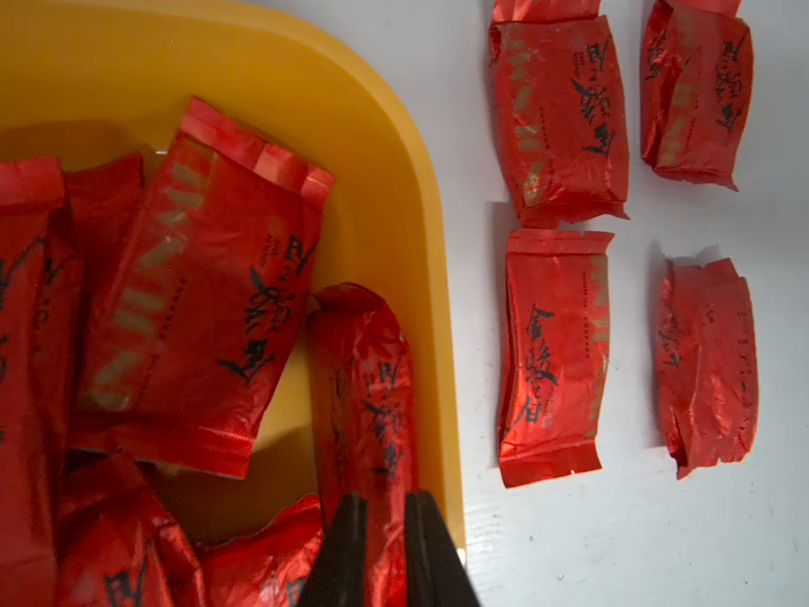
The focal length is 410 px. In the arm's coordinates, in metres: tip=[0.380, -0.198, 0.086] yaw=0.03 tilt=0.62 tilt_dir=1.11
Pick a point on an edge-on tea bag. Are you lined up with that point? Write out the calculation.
Edge-on tea bag: pixel (366, 386)
Spot straight below the gripper: (376, 489)
Offset right in the image ≈ -0.002 m
Offset up in the image ≈ 0.024 m
Image right, in the arm's axes = (cos(yaw), sin(yaw)) = (cos(0.03), sin(0.03)) = (1.000, 0.030)
Image up, in the arm's axes = (-sin(yaw), cos(yaw)) = (-0.030, 1.000)
Move = offset right × image right + offset up × image up = -0.002 × (1.000, 0.030) + 0.024 × (-0.030, 1.000) = (-0.003, 0.024) m
New position = tip + move = (0.380, -0.198) + (-0.003, 0.024) = (0.377, -0.174) m
Length of the move = √((-0.003)² + 0.024²) = 0.024 m
Lined up (within 0.02 m)? 0.024 ≥ 0.02, so no
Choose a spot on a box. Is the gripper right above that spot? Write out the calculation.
Box: pixel (347, 84)
Spot straight below the gripper: (376, 489)
Offset right in the image ≈ -0.009 m
Offset up in the image ≈ 0.098 m
Image right, in the arm's axes = (cos(yaw), sin(yaw)) = (cos(0.03), sin(0.03)) = (1.000, 0.030)
Image up, in the arm's axes = (-sin(yaw), cos(yaw)) = (-0.030, 1.000)
Move = offset right × image right + offset up × image up = -0.009 × (1.000, 0.030) + 0.098 × (-0.030, 1.000) = (-0.012, 0.098) m
New position = tip + move = (0.380, -0.198) + (-0.012, 0.098) = (0.368, -0.100) m
Length of the move = √((-0.012)² + 0.098²) = 0.099 m
Lined up (within 0.02 m)? 0.099 ≥ 0.02, so no
